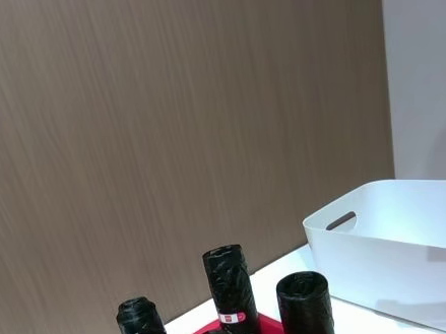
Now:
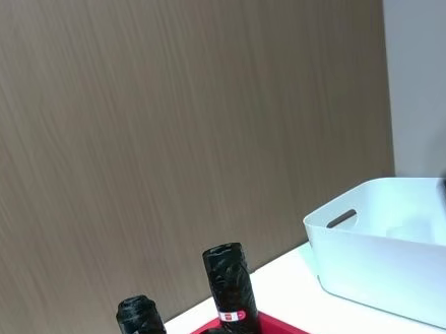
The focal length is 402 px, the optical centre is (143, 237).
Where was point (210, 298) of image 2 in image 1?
[210, 300]
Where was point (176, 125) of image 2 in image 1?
[176, 127]
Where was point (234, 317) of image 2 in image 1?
[234, 319]
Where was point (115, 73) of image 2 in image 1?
[115, 75]
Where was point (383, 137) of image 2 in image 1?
[383, 139]
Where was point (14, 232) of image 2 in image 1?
[15, 234]
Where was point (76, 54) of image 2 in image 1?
[77, 56]
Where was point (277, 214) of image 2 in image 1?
[277, 216]
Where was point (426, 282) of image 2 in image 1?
[425, 284]
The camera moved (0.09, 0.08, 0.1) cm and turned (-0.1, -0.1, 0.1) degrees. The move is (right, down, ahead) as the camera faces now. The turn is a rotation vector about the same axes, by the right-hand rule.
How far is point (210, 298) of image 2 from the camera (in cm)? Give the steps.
Match in image 1: (210, 300)
Lens distortion: small
Corrected for the turn = (210, 300) rotated by (0.1, 0.1, -0.1) degrees = (211, 299)
Shift in x = 211 − 210 = 1 px, too small to triangulate
Estimated depth ≈ 68.1 cm
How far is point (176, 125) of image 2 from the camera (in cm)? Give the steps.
Match in image 1: (176, 127)
Lens distortion: small
Corrected for the turn = (176, 127) rotated by (0.1, 0.1, -0.1) degrees = (177, 126)
Shift in x = 177 − 176 = 1 px, too small to triangulate
Estimated depth ≈ 59.3 cm
